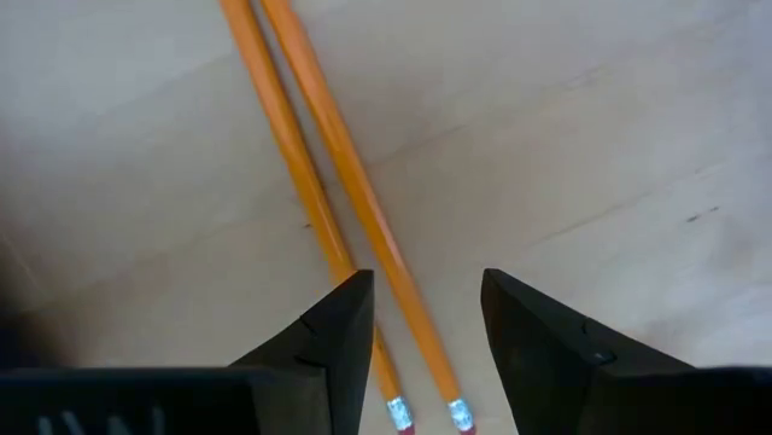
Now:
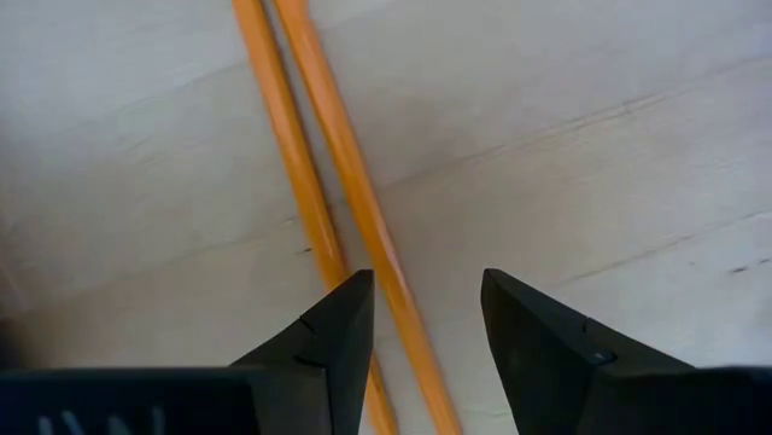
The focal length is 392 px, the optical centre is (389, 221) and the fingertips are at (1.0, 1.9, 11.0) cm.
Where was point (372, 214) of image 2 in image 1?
[364, 191]
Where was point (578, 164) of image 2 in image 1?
[549, 132]
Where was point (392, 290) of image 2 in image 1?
[388, 262]
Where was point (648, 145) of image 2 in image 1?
[609, 111]
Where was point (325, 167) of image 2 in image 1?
[317, 149]
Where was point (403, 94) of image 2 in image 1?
[383, 75]
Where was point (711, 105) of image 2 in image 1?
[662, 72]
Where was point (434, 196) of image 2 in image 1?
[420, 169]
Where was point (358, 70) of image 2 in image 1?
[341, 55]
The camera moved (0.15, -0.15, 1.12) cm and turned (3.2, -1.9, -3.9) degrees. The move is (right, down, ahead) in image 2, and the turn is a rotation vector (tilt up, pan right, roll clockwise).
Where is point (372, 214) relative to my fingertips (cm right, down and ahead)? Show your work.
In image 1: (364, 191)
Lens distortion: small
Without the rotation = (364, 191) rotated by (-3.2, 1.9, 3.9) degrees = (378, 212)
Shift in x = 378 - 372 = 6 px, too small to triangulate
Estimated depth ≈ 11.7 cm
Right of the camera = (x - centre x) · depth / focal length = (372 - 389) · 11.7 / 392 = -0.5 cm
Down from the camera = (y - centre y) · depth / focal length = (214 - 221) · 11.7 / 392 = -0.2 cm
From the fingertips = (right, down, depth) - fingertips = (-0.5, -0.2, 11.7) - (1.0, 1.9, 11.0) = (-1.5, -2.1, 0.7) cm
If I closed now, would that point be between the fingertips? maybe
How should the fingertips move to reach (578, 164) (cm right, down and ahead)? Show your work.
In image 1: (549, 132)
Lens distortion: small, but the shift is too small to rely on once the turn is undone
Estimated depth ≈ 11.5 cm
Right of the camera = (x - centre x) · depth / focal length = (578 - 389) · 11.5 / 392 = 5.5 cm
Down from the camera = (y - centre y) · depth / focal length = (164 - 221) · 11.5 / 392 = -1.7 cm
From the fingertips = (right, down, depth) - fingertips = (5.5, -1.7, 11.5) - (1.0, 1.9, 11.0) = (4.5, -3.6, 0.5) cm
If I closed now, would that point be between the fingertips? no
